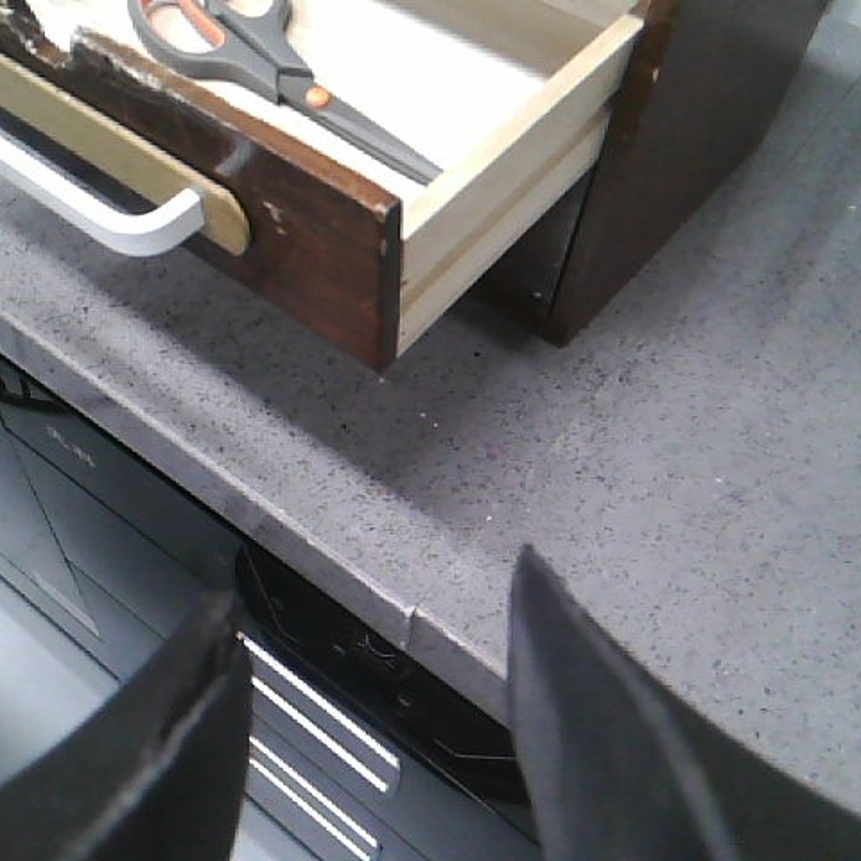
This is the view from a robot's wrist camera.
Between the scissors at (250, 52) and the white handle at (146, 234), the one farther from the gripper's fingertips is the scissors.
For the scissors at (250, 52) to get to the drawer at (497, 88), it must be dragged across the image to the right.
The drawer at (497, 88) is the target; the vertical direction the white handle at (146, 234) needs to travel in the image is up.
